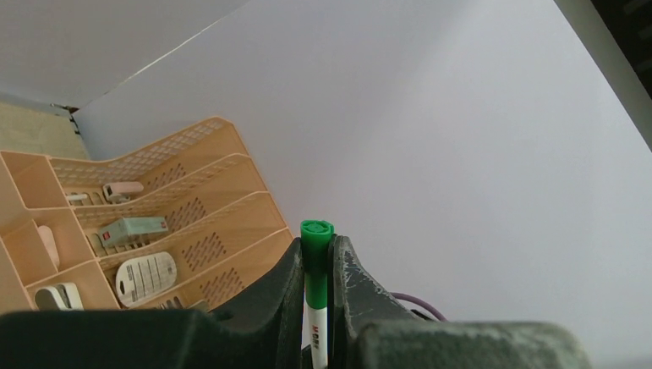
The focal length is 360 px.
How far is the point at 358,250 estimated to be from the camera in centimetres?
70.1

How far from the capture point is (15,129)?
0.611 metres

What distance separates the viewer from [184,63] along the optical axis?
77.9cm

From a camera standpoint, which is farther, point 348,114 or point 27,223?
point 348,114

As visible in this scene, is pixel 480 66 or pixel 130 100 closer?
pixel 480 66

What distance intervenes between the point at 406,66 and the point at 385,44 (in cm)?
6.0

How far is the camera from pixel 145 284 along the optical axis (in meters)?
0.646

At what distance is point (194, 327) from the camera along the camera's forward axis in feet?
0.133

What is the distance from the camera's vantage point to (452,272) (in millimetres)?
666

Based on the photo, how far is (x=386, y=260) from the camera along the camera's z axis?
2.264 feet

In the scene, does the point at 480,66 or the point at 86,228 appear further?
the point at 480,66

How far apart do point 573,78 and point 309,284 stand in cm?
70.1

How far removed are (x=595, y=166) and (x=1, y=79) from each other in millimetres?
1031

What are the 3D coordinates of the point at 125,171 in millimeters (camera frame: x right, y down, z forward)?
(-372, -24, 692)

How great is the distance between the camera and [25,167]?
0.499 metres

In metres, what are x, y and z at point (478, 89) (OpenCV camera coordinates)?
(0.284, -0.177, 0.662)

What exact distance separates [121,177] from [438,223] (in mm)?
609

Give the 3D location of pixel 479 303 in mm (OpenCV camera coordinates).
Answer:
(285, 219, 655)

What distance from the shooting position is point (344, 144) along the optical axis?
27.96 inches

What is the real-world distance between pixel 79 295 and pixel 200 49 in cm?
51.7

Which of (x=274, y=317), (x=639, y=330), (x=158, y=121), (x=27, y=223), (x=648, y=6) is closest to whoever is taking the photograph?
(x=274, y=317)

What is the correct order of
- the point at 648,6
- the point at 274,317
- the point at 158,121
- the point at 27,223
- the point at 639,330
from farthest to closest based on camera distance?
the point at 648,6, the point at 158,121, the point at 639,330, the point at 27,223, the point at 274,317

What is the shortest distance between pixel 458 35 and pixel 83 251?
706 mm
